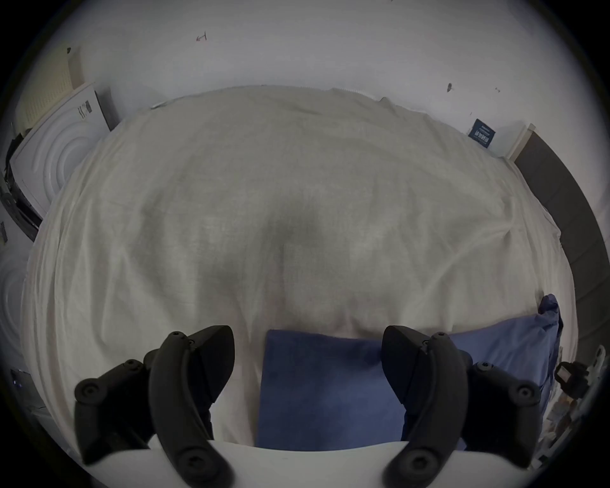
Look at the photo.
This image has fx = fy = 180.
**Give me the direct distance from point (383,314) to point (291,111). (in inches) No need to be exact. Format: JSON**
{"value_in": 14}

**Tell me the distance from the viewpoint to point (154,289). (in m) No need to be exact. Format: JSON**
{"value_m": 0.11}

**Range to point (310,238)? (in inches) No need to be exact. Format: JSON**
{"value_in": 6}

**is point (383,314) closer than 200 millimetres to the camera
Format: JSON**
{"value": true}

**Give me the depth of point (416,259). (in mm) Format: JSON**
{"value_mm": 145}

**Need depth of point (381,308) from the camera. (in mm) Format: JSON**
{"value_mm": 122}

